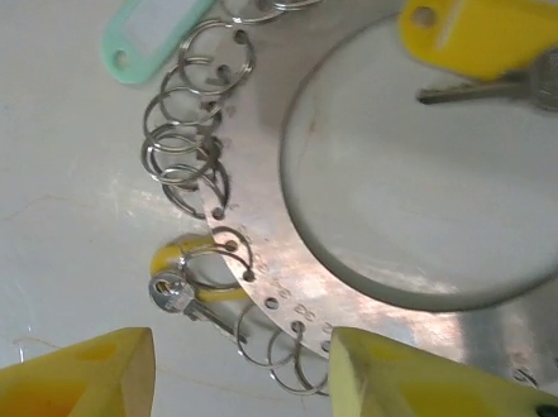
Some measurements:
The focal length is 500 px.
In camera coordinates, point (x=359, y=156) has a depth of 14.7 centimetres.
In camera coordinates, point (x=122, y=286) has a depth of 18.3 centimetres.
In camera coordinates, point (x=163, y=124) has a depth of 15.7 centimetres.
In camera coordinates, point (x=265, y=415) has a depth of 18.6 centimetres.
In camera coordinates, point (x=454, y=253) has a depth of 14.9 centimetres.
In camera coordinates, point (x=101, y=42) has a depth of 15.3 centimetres.
